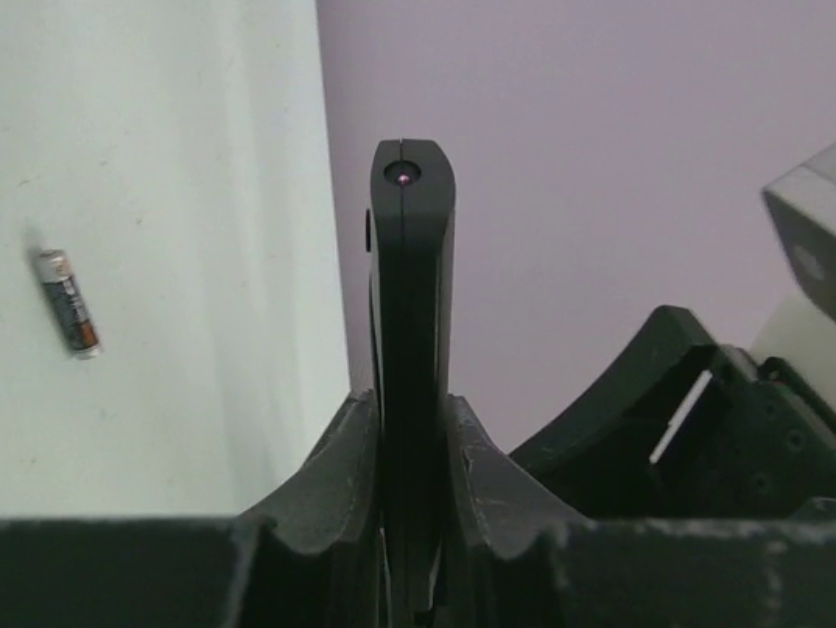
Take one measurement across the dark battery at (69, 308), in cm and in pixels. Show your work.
Actual span ≈ 4.2 cm
Endpoints: (47, 251), (88, 357)
Apparent span = sqrt((88 - 47)^2 + (357 - 251)^2) = 114 px
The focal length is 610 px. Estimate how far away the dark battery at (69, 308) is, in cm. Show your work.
Depth = focal length * actual span / apparent span = 610 * 4.2 / 114 = 22.5 cm
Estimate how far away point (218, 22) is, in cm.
36.9
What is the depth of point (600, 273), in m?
0.70
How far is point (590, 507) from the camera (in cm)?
18.6
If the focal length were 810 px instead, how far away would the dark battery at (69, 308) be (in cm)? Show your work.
Depth = focal length * actual span / apparent span = 810 * 4.2 / 114 = 29.8 cm
